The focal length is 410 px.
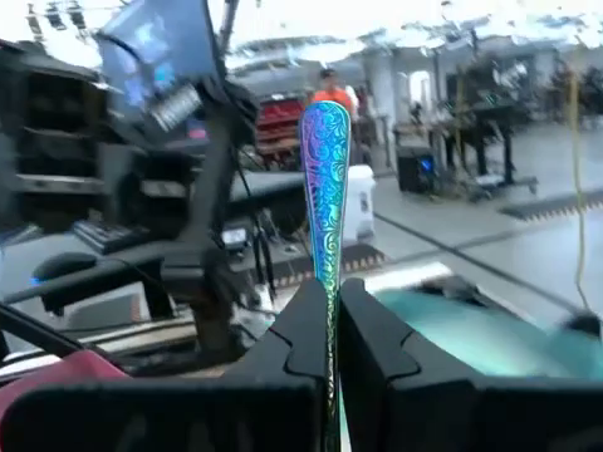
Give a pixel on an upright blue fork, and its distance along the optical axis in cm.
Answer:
(325, 176), 12.6 cm

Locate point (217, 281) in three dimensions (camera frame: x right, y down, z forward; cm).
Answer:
(-10.3, 6.9, 49.9)

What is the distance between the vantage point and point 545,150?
16.966ft

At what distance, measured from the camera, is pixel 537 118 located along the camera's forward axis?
5187 mm

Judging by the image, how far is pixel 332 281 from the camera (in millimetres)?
102

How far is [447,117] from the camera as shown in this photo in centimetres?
518.6

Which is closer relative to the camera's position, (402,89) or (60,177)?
(60,177)

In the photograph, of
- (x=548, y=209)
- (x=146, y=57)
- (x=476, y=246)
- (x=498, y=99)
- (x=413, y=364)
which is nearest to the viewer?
(x=413, y=364)

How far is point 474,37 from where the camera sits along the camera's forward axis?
16.742ft

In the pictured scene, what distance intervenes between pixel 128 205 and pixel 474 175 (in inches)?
210.28

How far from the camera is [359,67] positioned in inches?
208.31

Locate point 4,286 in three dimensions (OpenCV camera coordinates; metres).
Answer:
(-0.607, 0.125, 0.807)

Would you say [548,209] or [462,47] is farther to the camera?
[462,47]

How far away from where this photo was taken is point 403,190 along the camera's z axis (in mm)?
5358

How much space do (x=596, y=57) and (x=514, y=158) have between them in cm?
148.9

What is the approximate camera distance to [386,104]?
5.362 m

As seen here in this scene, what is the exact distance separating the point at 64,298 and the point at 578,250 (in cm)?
335.2

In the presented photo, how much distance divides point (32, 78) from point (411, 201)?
16.775ft
